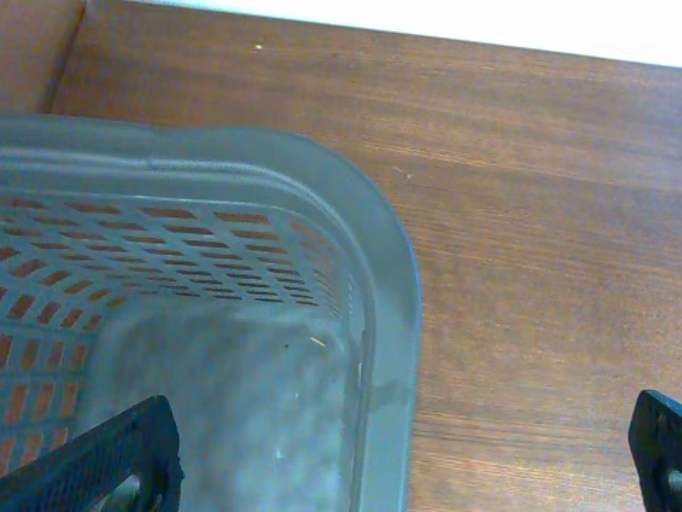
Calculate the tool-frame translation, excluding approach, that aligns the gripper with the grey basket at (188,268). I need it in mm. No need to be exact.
152 mm left; 75 mm down
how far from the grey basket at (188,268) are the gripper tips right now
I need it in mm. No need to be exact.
about 271 mm
